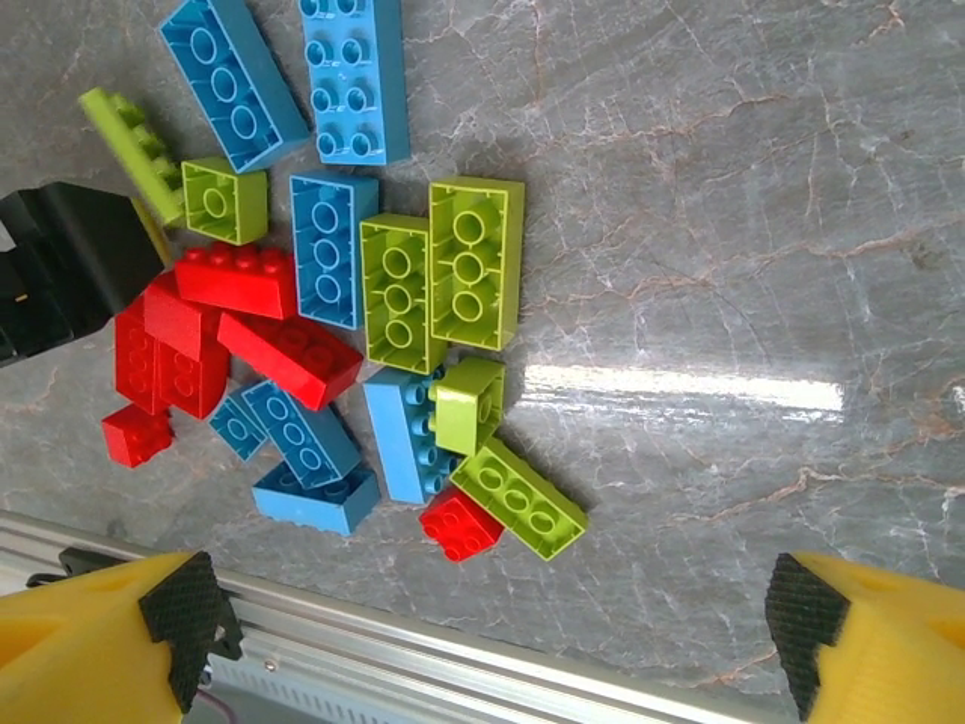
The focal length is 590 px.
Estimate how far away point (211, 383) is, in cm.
33.0
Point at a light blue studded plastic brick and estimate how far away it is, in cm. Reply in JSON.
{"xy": [312, 441], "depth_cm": 31.5}
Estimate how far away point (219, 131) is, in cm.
24.8
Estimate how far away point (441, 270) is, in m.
0.238
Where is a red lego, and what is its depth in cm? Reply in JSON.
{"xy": [454, 521], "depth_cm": 29.4}
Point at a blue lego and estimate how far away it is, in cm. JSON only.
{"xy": [353, 36], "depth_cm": 21.4}
